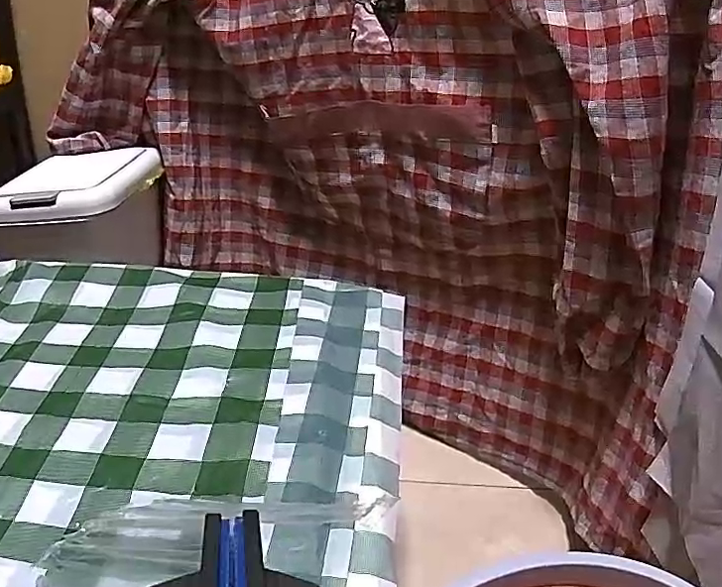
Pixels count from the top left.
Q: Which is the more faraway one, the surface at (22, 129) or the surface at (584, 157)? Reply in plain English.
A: Of the surface at (22, 129) and the surface at (584, 157), the one with the larger depth is the surface at (22, 129).
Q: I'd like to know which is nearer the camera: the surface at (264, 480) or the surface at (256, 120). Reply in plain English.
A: Comparing how far the surface at (264, 480) and the surface at (256, 120) are from the camera, the nearer is the surface at (264, 480).
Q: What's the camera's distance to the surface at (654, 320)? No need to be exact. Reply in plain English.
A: In this image, the depth of the surface at (654, 320) is roughly 52 cm.
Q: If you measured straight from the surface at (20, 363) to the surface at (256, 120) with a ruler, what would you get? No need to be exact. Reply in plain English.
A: Going straight from the surface at (20, 363) to the surface at (256, 120) covers 52 cm.
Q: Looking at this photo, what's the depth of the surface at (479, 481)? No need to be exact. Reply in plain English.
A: The depth at the surface at (479, 481) is 75 cm.
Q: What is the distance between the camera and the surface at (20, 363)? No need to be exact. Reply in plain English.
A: The surface at (20, 363) has a depth from the camera of 39 cm.
